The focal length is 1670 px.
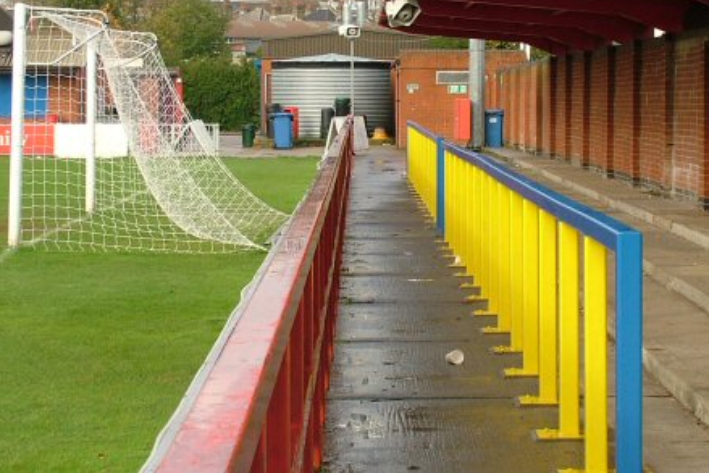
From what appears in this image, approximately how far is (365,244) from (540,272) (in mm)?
10533

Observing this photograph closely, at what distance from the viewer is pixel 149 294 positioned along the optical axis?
607 inches

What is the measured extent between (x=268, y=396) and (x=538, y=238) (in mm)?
5447

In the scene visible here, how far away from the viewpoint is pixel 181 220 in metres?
22.4

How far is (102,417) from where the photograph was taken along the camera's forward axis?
364 inches

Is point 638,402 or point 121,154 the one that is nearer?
point 638,402

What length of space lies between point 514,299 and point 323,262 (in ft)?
6.98

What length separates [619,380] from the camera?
6.15 metres

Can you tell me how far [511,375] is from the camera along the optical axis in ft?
32.4

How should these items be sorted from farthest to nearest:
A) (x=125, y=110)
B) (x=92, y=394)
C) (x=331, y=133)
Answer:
1. (x=331, y=133)
2. (x=125, y=110)
3. (x=92, y=394)

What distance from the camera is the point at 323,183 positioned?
36.6ft

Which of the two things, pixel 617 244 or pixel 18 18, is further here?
pixel 18 18

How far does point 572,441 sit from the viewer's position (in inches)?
316

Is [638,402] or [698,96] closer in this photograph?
[638,402]

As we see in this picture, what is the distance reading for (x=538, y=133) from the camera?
1479 inches

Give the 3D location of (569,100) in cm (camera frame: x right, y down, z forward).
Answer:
(416, -263, 3222)

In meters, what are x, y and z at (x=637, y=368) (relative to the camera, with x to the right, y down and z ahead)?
(1.04, 0.49, 6.12)

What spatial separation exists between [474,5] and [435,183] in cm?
525

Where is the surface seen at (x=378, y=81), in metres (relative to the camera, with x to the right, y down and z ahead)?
(0.88, -5.61, 60.38)

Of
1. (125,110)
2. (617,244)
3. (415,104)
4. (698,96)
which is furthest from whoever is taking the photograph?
(415,104)

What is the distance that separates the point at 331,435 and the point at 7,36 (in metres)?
50.4

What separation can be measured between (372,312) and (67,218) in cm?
1273

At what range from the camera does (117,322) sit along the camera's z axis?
13.5m
